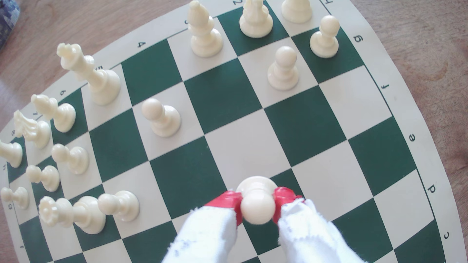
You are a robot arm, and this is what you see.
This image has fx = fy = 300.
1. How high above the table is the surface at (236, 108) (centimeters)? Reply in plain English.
Its height is 0.0 centimeters.
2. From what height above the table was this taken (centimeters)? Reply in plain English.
The camera is at 17.0 centimeters.
